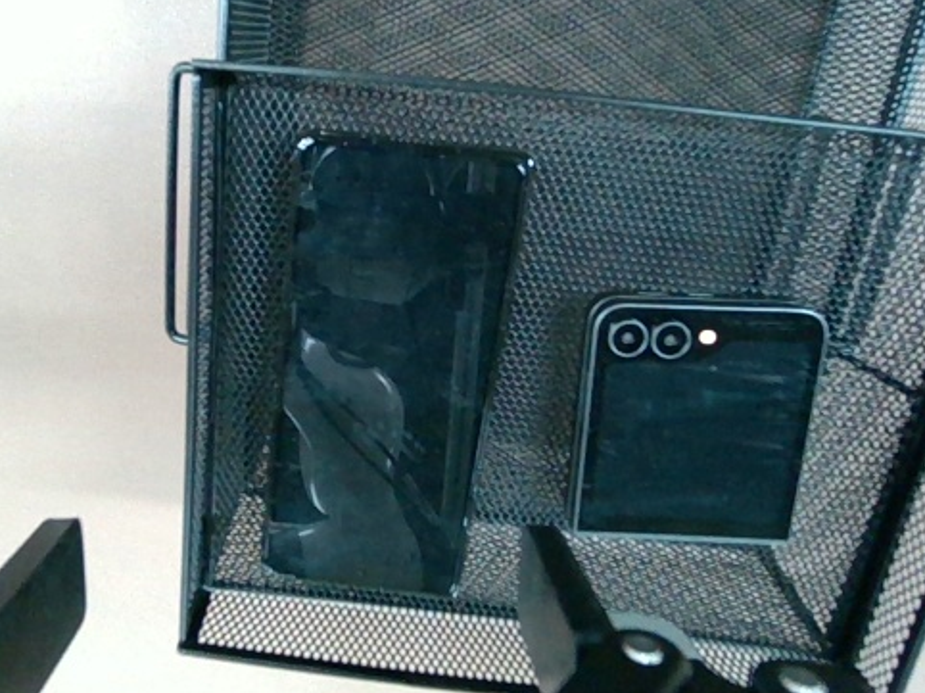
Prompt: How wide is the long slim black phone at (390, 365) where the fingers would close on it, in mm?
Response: The width across the long slim black phone at (390, 365) works out to 67 millimeters.

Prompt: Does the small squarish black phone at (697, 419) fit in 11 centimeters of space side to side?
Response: Yes

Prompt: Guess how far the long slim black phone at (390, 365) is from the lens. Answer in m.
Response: The depth of the long slim black phone at (390, 365) is 0.245 meters.

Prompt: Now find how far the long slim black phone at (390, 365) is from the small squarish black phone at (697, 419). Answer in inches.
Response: The segment joining the small squarish black phone at (697, 419) and the long slim black phone at (390, 365) has a length of 3.9 inches.

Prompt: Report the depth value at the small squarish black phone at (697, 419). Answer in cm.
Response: The camera sees the small squarish black phone at (697, 419) at a depth of 23.3 centimeters.

